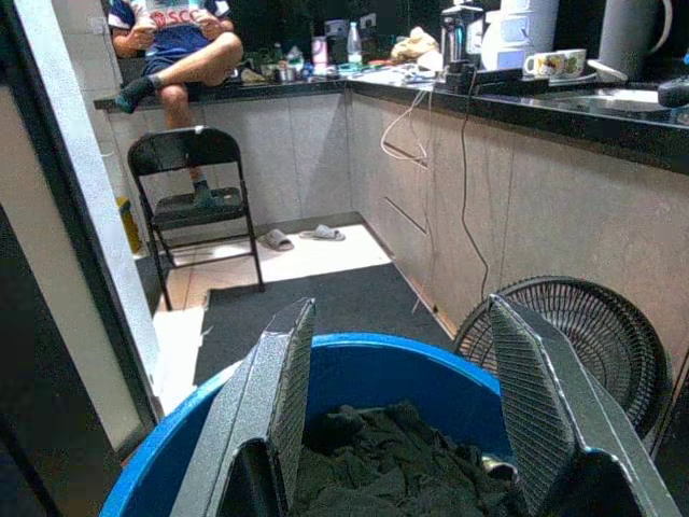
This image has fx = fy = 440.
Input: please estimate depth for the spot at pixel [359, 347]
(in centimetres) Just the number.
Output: 35.2
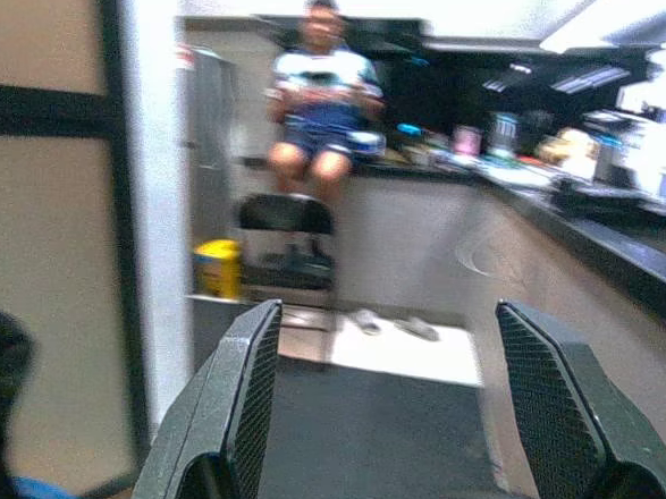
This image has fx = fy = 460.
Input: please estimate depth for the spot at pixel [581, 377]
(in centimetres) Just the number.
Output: 7.6
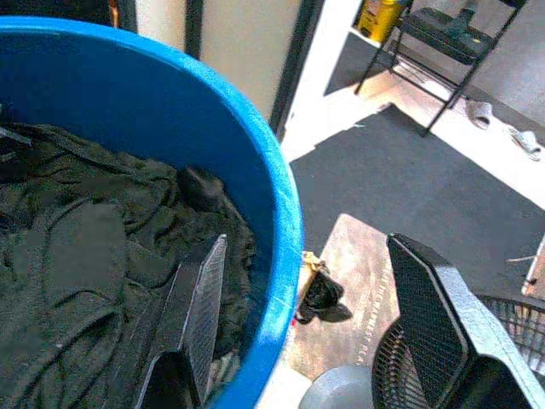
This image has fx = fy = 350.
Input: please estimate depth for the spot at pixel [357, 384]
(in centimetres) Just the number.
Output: 78.3
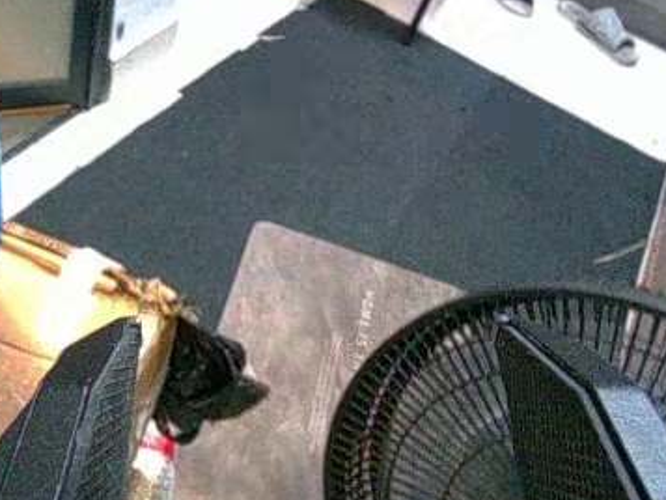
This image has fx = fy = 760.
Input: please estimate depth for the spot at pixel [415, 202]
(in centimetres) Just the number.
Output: 124.8
